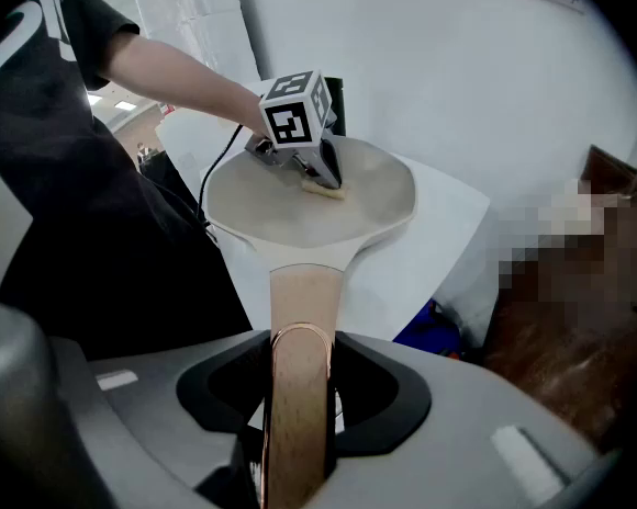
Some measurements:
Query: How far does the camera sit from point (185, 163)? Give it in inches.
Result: Roughly 18.6 inches from the viewpoint.
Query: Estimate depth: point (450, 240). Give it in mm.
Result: 183 millimeters.
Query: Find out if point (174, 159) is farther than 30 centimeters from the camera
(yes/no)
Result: yes
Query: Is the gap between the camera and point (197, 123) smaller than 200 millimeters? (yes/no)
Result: no
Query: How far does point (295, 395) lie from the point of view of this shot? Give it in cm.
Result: I'd estimate 6.3 centimeters.
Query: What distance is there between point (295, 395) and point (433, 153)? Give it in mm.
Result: That's roughly 436 millimeters.
